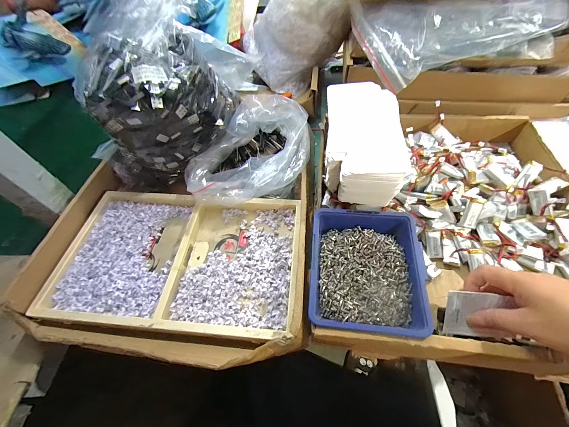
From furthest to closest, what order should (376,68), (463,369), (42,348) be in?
(463,369) > (376,68) > (42,348)

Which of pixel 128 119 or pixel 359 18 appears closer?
pixel 128 119

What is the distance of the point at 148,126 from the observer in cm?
32.3

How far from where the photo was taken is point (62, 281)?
0.325m

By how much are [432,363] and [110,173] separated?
2.606ft

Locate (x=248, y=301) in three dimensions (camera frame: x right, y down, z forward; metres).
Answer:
(-0.046, 0.112, 0.312)

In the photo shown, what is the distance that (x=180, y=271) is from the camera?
1.078 ft

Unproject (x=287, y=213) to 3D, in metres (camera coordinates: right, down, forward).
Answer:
(0.004, 0.000, 0.382)

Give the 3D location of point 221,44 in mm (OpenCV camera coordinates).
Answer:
(-108, -286, 418)

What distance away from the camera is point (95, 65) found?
0.302 metres

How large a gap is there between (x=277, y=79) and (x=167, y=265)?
1.540 feet

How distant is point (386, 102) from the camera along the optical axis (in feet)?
1.148

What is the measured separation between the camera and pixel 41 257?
0.320 m

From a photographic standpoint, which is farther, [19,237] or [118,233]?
[19,237]

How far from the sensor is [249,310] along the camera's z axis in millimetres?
305

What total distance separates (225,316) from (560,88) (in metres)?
0.654

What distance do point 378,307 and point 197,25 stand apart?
2.480 feet

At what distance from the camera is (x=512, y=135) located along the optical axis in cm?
43.6

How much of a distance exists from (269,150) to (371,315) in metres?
0.347

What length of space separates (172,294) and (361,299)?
0.757 feet

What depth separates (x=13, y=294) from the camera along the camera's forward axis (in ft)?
0.979

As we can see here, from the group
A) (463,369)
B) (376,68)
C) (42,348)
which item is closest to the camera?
(42,348)

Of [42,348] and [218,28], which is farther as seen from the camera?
[218,28]
